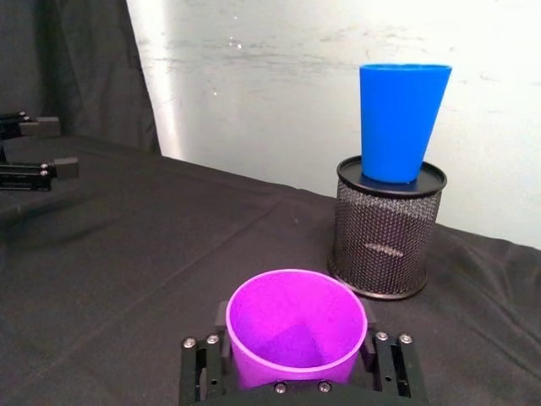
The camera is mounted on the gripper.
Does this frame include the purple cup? yes
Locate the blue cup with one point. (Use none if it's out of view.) (403,123)
